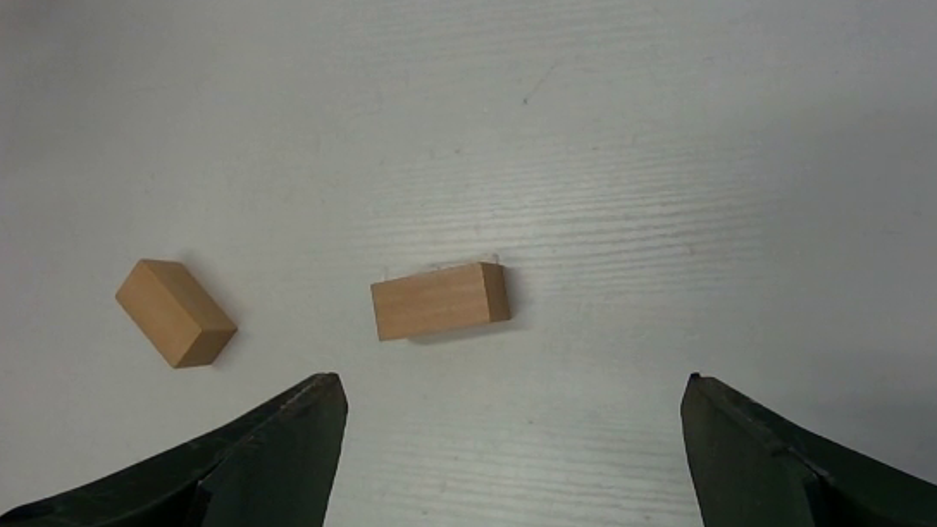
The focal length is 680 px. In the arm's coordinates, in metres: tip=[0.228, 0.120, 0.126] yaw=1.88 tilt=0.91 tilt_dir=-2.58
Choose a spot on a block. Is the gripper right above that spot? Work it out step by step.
Block: pixel (161, 297)
Spot straight below the gripper: (611, 352)
Gap right in the image: about -0.205 m
Gap up in the image: about 0.023 m
Image right, in the arm's axes = (cos(yaw), sin(yaw)) = (cos(1.88), sin(1.88)) = (-0.304, 0.953)
Image up, in the arm's axes = (-sin(yaw), cos(yaw)) = (-0.953, -0.304)
Move = gap right * image right + gap up * image up = -0.205 * (-0.304, 0.953) + 0.023 * (-0.953, -0.304) = (0.040, -0.202) m
Goal = tip + move = (0.228, 0.120) + (0.040, -0.202) = (0.268, -0.082) m
Length of the move = sqrt(0.040^2 + (-0.202)^2) = 0.206 m
Lined up (within 0.02 m)? 0.206 >= 0.02, so no
